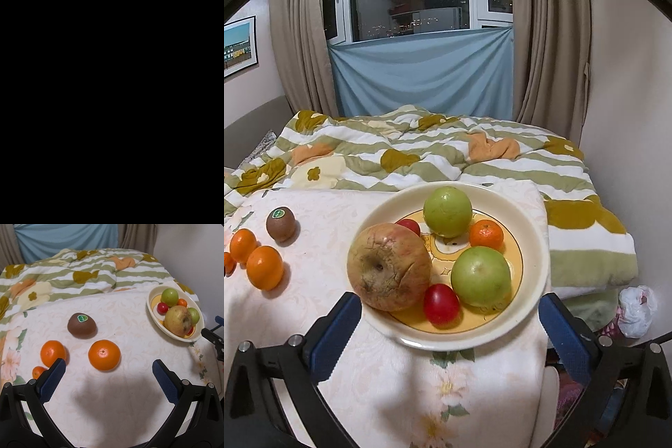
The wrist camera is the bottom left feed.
- Which is the more faraway one, the spot at pixel [166, 247] or the green sticker near [82, 318]? Use a full sentence.
- Of the spot at pixel [166, 247] and the green sticker near [82, 318], the one farther from the camera is the spot at pixel [166, 247].
- What distance is there between the tiny mandarin near [37, 372] and the pale floral tablecloth near [128, 404]? No need to be exact. Use a full sentence.
- The distance of the tiny mandarin near [37, 372] from the pale floral tablecloth near [128, 404] is about 7 inches.
- The spot at pixel [111, 267] — depth? No need to be exact. Use a full sentence.
- Looking through the camera, the spot at pixel [111, 267] is about 24 inches away.
- Taking the pale floral tablecloth near [128, 404] as the closer one, how much farther is the spot at pixel [195, 370]? No need to be exact. Use a full sentence.
- The additional distance from the camera to the spot at pixel [195, 370], beyond the pale floral tablecloth near [128, 404], is 1 inch.
